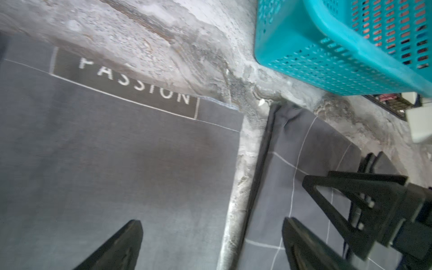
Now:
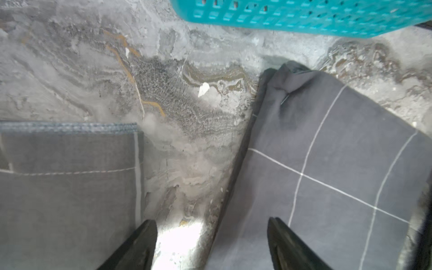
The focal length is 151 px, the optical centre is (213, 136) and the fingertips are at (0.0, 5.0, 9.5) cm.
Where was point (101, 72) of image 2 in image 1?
[213, 79]
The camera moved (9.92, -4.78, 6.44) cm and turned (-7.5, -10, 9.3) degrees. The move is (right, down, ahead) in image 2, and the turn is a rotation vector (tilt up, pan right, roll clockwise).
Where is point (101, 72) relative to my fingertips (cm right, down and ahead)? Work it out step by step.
Match in image 1: (213, 79)
Lens distortion: small
Corrected for the turn = (213, 79) rotated by (7.5, 10, -9.3) degrees = (229, 53)
Shift in x = 229 - 101 = 128 px
Pixels from centre = 229 - 213 = 16 px
Depth = (focal length * move right - pixels from centre * move ahead) / shift = (151 * 9.92 - 16 * 6.44) / 128 = (1497.92 - 103.04) / 128 = 1394.88 / 128 = 10.9 cm
Right of the camera ≈ -8.1 cm
Down from the camera ≈ -4.3 cm
Offset = (right, down, depth) - fingertips = (-8.1, -4.3, 10.9) - (0.0, 5.0, 9.5) = (-8.1, -9.3, 1.4) cm
If I closed now, would that point be between the fingertips? no
